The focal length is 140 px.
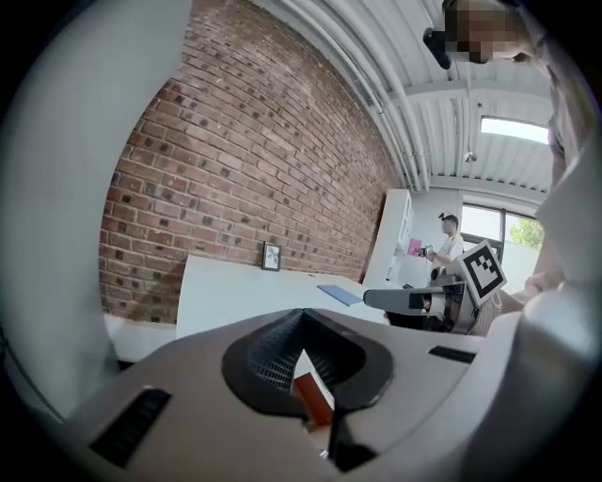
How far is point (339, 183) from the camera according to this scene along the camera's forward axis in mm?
1081

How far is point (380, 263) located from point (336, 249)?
2.350 ft

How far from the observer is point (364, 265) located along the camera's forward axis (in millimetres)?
1707

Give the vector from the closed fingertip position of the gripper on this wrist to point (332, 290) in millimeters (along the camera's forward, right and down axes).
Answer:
(616, 161, 202)

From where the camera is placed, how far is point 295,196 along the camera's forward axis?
2.803 feet

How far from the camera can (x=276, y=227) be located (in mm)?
815

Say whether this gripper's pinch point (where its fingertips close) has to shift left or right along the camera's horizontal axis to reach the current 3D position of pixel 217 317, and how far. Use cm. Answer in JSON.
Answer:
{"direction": "left", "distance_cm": 19.4}

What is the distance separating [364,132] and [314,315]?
1733 millimetres

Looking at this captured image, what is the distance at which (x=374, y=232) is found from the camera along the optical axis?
1.704 m

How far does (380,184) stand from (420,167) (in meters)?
0.956

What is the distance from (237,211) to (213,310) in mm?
496

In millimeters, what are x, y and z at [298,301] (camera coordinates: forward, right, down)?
(504, -8, 219)

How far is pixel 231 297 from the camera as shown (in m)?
0.379

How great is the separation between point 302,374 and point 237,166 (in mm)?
789

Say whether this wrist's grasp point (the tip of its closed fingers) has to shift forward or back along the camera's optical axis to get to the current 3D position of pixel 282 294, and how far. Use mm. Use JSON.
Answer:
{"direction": "forward", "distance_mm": 421}

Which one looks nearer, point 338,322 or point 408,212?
point 338,322

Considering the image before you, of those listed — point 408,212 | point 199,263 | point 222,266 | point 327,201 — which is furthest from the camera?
point 408,212

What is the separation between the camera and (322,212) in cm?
103.0

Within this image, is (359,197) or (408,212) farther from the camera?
(408,212)

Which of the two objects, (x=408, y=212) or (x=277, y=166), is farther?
(x=408, y=212)

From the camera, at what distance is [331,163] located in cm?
98.4

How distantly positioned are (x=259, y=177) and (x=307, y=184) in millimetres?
330

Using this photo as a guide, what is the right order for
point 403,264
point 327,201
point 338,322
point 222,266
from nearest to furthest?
point 338,322 → point 222,266 → point 327,201 → point 403,264

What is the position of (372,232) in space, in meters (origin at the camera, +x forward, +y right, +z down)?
(1.646, 0.877, -0.128)

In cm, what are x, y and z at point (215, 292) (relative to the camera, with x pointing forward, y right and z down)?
(37.2, -25.0, 14.7)

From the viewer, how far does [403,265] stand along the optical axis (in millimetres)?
2198

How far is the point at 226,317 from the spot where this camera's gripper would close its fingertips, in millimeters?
276
